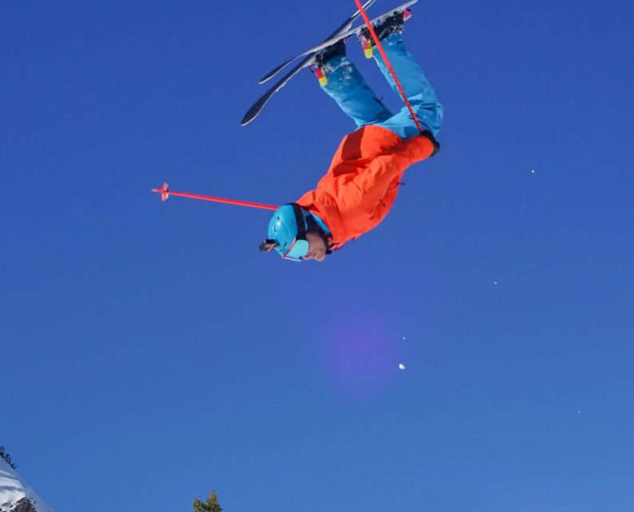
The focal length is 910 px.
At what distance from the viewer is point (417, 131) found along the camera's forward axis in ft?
29.8

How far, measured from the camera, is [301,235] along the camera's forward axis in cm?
867

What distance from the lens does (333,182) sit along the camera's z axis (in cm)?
885

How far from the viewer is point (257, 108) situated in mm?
10711

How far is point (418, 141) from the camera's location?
9.06 m

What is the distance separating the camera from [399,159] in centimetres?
889

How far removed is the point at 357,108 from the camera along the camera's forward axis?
31.1 ft

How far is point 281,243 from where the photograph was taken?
8.73m
